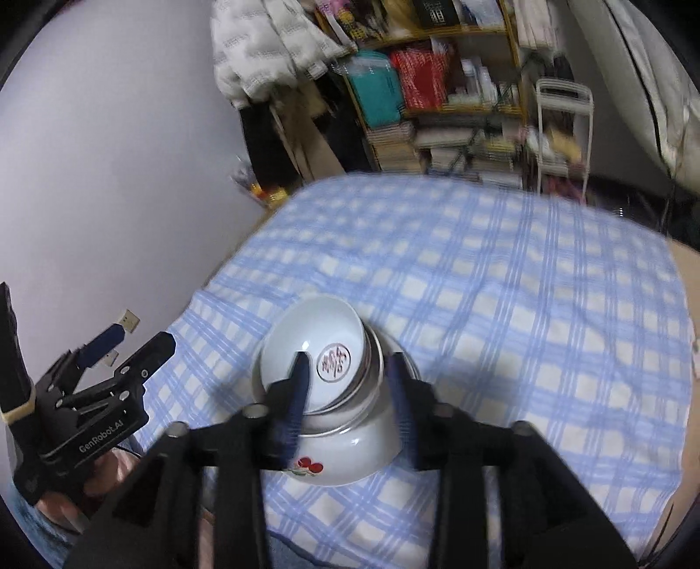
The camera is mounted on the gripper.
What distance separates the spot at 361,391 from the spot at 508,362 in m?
0.166 m.
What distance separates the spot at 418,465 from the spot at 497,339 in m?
0.250 m.
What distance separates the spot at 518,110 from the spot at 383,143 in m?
0.595 m.
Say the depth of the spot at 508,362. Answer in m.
0.249 m.
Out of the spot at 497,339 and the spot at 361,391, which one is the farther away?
The spot at 497,339.
